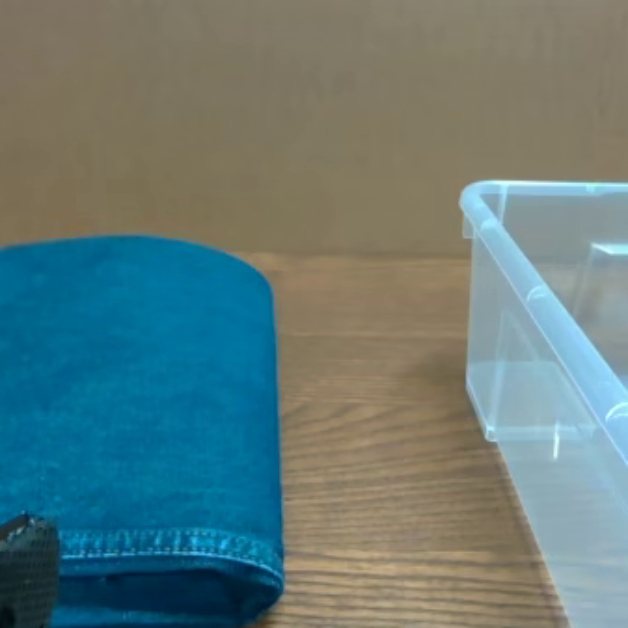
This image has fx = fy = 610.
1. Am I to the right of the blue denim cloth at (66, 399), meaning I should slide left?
Yep.
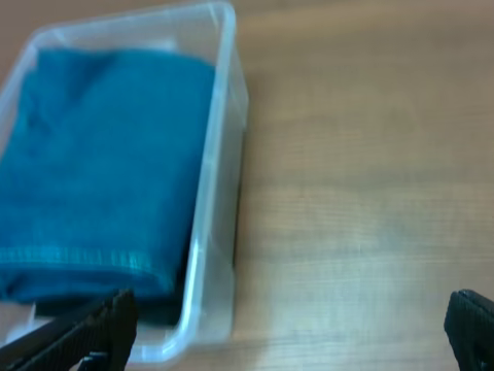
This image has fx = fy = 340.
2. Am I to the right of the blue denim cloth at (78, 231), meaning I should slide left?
Yep.
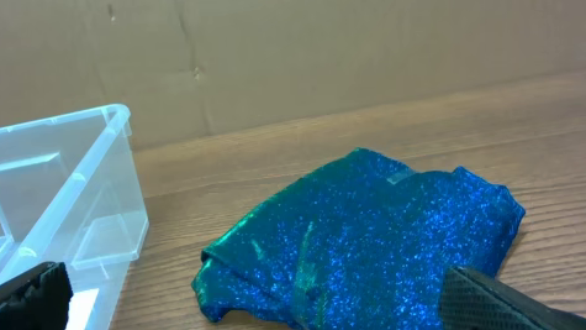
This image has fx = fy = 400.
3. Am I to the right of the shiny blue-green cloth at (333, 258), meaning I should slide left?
Nope.
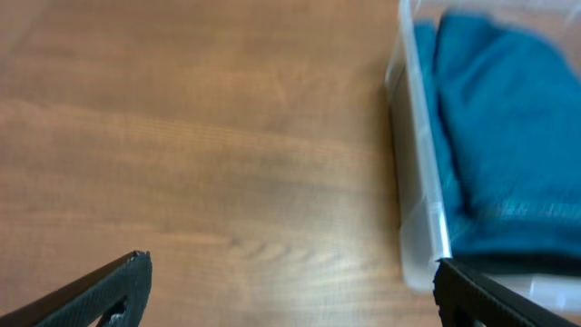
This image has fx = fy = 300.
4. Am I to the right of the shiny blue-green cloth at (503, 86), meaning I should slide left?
Nope.
